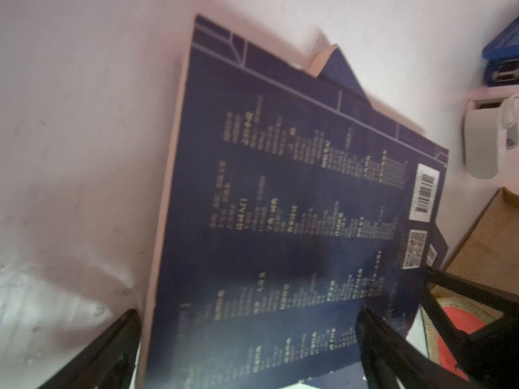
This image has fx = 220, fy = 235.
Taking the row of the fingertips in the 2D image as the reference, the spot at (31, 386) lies below it.
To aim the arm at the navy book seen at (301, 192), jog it 0.03 meters right and 0.04 meters up.
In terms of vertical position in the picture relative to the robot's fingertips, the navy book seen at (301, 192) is further up.
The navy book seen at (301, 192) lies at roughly 0.10 meters from the camera.
